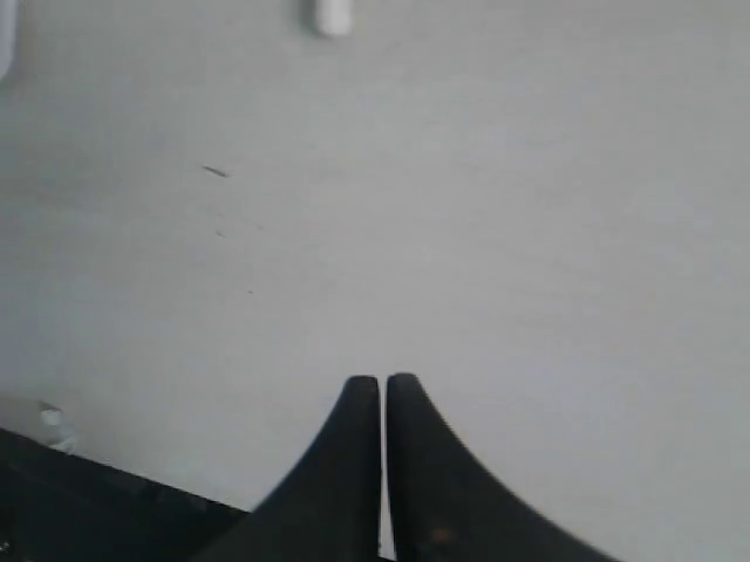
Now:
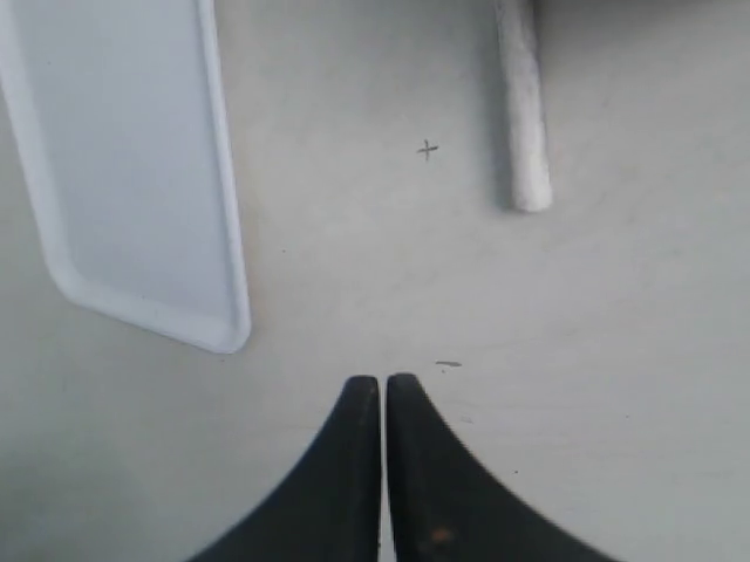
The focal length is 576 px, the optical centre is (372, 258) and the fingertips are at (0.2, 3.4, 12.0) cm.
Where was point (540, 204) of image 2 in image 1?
[337, 28]
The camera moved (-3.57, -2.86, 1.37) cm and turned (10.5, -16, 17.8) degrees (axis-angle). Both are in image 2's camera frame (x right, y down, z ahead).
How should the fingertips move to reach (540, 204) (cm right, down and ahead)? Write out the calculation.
Match in image 1: (337, 28)
Lens distortion: small
Corrected for the turn = (337, 28) rotated by (-10.5, 16, -17.8) degrees = (445, 137)
Disparity in x = 445 − 540 = -95 px
Pixels from centre = 445 − 372 = 73 px
Depth = (focal length × move right − pixels from centre × move ahead) / disparity = (576 × (-3.57) − 73 × 1.37) / (-95) = (-2056.32 − 100.01) / (-95) = -2156.33 / (-95) = 22.7 cm
Right of the camera = (x − centre x) × depth / focal length = (540 − 372) × 22.7 / 576 = 6.6 cm
Down from the camera = (y − centre y) × depth / focal length = (204 − 258) × 22.7 / 576 = -2.1 cm
Offset = (right, down, depth) − fingertips = (6.6, -2.1, 22.7) − (0.2, 3.4, 12.0) = (6.4, -5.5, 10.7) cm
Between the fingers? no
